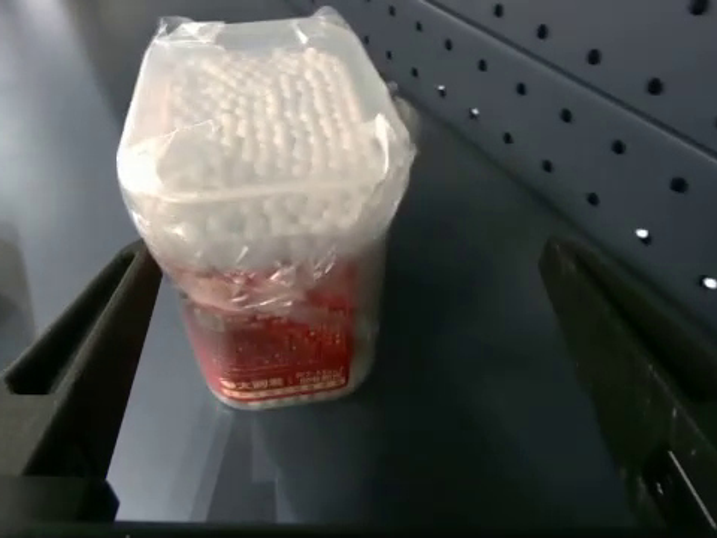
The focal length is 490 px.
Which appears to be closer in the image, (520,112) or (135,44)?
(520,112)

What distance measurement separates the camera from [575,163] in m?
0.199

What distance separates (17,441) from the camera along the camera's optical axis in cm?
6.5

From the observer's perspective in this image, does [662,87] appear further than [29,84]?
No

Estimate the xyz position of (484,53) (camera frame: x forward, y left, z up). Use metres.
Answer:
(0.222, -0.056, 0.096)

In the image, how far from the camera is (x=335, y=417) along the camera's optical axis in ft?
0.495

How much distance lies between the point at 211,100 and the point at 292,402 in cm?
9.0

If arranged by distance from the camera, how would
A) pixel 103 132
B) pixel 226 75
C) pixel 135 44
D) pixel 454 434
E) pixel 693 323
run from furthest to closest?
pixel 135 44, pixel 103 132, pixel 693 323, pixel 454 434, pixel 226 75

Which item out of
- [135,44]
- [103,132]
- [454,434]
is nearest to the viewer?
[454,434]

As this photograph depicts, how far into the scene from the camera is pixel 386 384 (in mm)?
159

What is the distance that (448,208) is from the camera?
8.51 inches

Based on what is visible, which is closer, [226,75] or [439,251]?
[226,75]

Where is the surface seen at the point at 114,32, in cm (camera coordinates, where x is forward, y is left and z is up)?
(32.9, 17.1, 16.7)

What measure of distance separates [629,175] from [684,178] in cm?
1.9

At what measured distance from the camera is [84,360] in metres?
0.079

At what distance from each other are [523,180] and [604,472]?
129 mm

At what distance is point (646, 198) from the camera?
180mm

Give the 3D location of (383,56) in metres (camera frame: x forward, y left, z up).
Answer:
(0.289, -0.015, 0.125)

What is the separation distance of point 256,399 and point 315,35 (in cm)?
10.6

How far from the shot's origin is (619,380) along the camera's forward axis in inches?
3.65

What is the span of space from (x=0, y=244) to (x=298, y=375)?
0.146 meters

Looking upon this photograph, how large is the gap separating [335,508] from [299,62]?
0.120m

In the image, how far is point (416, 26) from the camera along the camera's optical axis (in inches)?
10.11
